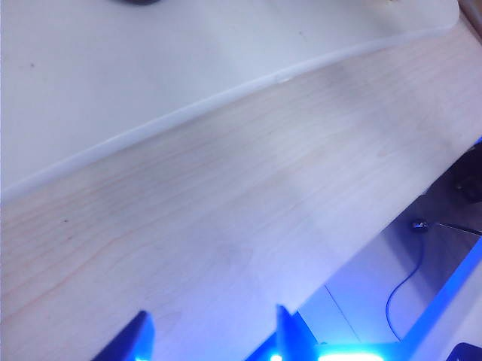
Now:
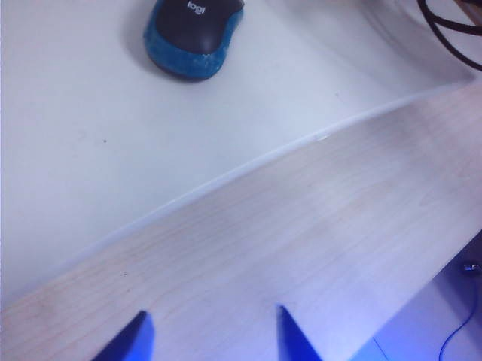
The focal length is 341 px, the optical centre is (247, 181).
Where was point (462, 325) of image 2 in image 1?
[408, 277]
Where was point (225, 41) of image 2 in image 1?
out of view
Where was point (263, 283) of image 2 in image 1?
[220, 230]
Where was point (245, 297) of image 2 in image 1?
[200, 244]
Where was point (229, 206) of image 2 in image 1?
[183, 151]
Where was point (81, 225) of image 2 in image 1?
[5, 160]
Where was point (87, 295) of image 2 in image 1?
[22, 242]
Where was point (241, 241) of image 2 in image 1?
[196, 188]
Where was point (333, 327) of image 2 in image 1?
[288, 273]
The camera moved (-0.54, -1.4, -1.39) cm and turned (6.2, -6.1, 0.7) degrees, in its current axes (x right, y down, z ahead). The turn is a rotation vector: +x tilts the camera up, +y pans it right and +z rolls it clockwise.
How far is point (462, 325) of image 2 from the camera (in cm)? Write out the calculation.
Match in image 1: (408, 277)
Lens distortion: small
Without the rotation = (408, 277) rotated by (-6.2, 6.1, -0.7) degrees = (464, 323)
Shift in x = 464 - 462 = 2 px, too small to triangulate
Estimated depth ~ 121.0 cm
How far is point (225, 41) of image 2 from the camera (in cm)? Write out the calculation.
Match in image 1: out of view, so can't triangulate
Estimated depth ~ 23.3 cm
